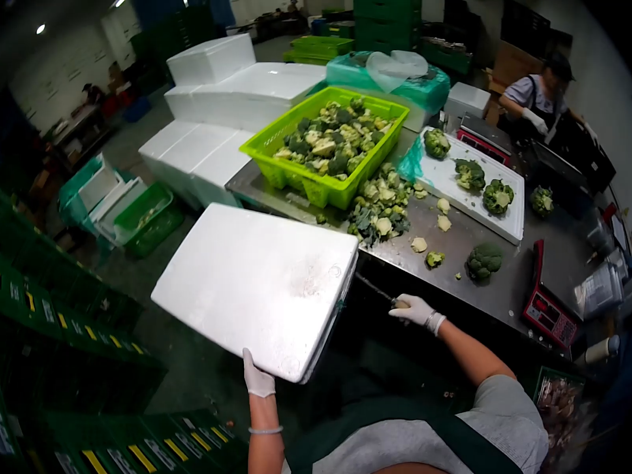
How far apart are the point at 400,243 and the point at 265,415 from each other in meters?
0.60

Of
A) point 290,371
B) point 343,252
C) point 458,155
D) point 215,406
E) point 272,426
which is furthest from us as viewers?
point 215,406

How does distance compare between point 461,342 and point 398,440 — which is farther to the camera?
point 461,342

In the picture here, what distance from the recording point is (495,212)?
2.417 ft

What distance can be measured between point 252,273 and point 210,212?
0.31 meters

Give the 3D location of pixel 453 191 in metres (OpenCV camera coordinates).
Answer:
(0.523, -0.174, 0.811)

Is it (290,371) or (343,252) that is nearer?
(290,371)

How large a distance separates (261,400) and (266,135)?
0.84 meters

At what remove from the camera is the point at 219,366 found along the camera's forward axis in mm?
1267

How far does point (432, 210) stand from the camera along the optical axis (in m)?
0.80

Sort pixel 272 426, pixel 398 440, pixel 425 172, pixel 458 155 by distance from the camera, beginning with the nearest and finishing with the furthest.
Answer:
pixel 398 440 → pixel 272 426 → pixel 425 172 → pixel 458 155

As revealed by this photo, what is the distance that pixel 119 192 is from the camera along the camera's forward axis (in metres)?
1.60

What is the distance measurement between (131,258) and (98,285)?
58.8 centimetres

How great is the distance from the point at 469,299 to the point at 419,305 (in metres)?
0.23

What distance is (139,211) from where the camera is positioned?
1860mm

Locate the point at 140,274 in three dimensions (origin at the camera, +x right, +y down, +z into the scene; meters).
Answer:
(-1.461, 0.308, 1.628)

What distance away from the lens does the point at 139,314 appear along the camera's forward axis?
1.45 meters

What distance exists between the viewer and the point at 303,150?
82.0cm

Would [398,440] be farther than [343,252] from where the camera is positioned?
No

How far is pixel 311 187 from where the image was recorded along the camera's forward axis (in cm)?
73.6

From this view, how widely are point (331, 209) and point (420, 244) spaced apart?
0.31 meters

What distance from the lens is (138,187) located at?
171.1 centimetres

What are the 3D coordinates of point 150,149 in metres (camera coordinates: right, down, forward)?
(-1.216, -0.665, 1.427)
